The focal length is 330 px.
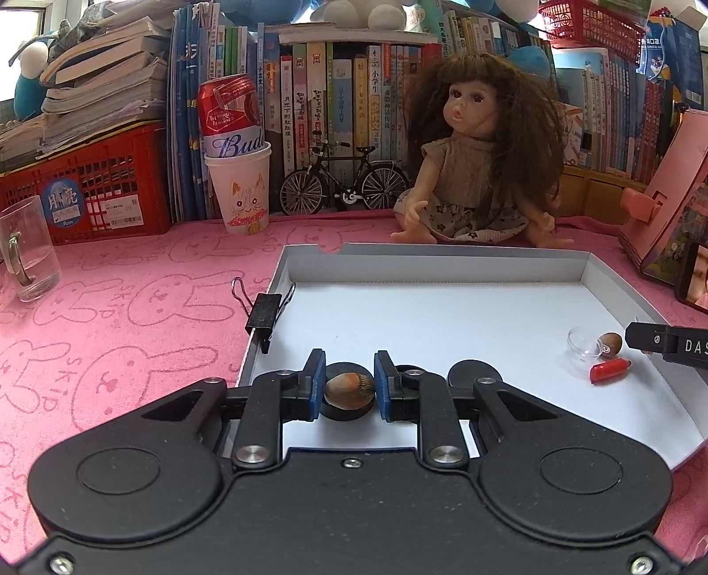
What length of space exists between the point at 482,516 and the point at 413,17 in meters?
0.552

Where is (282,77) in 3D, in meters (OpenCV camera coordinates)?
(-0.088, -0.257, 0.359)

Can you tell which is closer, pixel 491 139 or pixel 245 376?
pixel 245 376

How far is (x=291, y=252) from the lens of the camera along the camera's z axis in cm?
26.5

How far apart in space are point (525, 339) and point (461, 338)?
2.02 inches

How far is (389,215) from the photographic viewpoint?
0.415m

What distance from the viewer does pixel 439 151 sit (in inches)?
13.50

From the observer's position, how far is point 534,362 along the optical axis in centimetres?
19.5

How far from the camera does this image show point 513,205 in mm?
337

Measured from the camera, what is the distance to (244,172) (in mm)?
327

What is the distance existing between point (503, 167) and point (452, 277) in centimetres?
14.8

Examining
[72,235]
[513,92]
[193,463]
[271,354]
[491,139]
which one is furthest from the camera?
[72,235]

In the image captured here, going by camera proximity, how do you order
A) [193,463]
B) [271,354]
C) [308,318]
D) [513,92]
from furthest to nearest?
[513,92] > [308,318] > [271,354] > [193,463]

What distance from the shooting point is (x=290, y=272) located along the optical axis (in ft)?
0.889

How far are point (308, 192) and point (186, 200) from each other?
169mm

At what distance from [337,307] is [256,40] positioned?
352 mm

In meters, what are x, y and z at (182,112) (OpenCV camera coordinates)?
(-0.214, -0.210, 0.338)

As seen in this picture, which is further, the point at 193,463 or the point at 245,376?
the point at 245,376

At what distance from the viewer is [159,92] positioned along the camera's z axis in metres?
0.314

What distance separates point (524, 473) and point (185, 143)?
17.81 inches

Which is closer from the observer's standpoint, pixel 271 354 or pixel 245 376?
pixel 245 376

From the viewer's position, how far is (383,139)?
421 millimetres

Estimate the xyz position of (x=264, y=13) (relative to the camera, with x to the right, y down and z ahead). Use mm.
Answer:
(-120, -366, 333)
